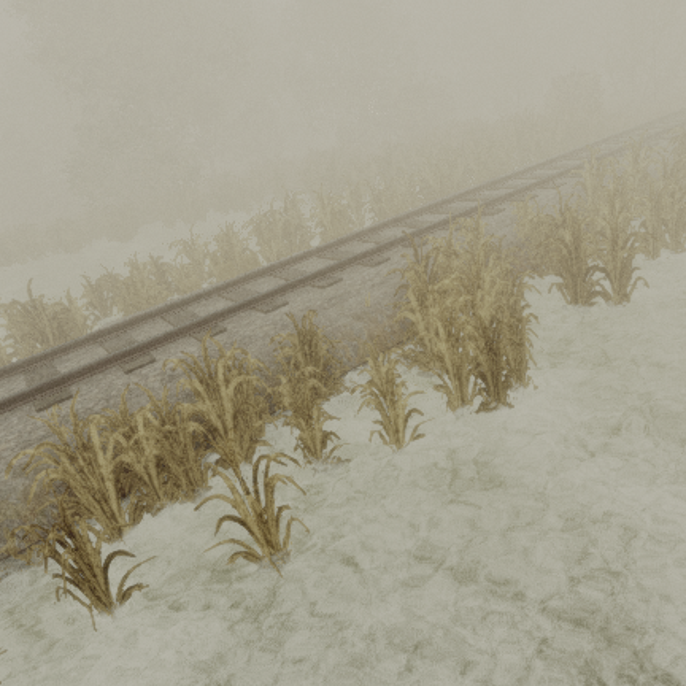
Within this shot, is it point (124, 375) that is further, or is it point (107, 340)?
point (107, 340)

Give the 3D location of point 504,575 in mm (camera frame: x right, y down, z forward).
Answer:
(1418, 2039, 4544)

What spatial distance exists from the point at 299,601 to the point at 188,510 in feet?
7.00

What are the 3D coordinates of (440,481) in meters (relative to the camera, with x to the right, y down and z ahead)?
(1.10, 1.55, 5.77)

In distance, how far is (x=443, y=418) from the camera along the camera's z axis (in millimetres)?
6841

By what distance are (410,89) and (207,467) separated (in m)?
29.1

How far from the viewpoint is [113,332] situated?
929 centimetres

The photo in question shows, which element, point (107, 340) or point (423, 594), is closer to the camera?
point (423, 594)

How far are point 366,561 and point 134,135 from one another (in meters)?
25.5

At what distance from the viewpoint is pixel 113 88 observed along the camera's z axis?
2563 cm

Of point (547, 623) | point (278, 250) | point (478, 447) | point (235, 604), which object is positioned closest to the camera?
point (547, 623)

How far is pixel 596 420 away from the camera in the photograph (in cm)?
614

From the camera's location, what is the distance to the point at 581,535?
473 centimetres

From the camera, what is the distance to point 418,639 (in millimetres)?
4197

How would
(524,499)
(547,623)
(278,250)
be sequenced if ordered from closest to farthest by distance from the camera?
(547,623) → (524,499) → (278,250)

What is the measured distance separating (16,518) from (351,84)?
107 ft

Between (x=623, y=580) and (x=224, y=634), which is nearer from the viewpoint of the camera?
(x=623, y=580)

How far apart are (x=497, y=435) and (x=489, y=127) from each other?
2121 centimetres

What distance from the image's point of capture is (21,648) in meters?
4.96

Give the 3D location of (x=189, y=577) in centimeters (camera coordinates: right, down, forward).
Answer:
(-157, 240, 531)

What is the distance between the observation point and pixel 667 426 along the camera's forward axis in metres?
5.77

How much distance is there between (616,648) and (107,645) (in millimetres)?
4326
